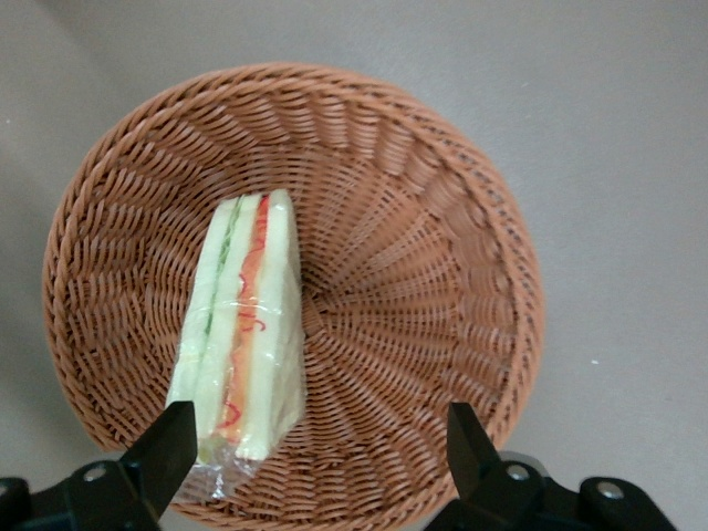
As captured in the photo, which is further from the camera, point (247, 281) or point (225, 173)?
point (225, 173)

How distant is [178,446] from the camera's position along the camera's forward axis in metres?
0.133

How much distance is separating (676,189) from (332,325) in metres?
0.240

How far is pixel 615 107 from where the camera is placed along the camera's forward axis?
26.6 cm

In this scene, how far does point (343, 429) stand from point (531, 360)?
0.141m

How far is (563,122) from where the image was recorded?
0.269 m

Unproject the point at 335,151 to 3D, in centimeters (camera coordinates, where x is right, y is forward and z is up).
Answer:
(-1.3, 26.8, 7.5)

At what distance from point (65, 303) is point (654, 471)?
1.385 feet

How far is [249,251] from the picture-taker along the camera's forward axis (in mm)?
229

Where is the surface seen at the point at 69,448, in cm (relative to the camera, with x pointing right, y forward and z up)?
(-22.8, 33.8, -14.0)

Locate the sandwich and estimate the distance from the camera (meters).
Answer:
[241, 332], 0.207 meters

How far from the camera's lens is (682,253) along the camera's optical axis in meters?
0.283

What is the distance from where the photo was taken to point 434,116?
22.0 cm

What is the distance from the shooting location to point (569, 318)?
0.296 m

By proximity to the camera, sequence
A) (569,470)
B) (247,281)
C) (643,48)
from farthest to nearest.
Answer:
1. (569,470)
2. (643,48)
3. (247,281)

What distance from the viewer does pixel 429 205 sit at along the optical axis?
0.875ft

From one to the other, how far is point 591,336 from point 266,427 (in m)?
0.232
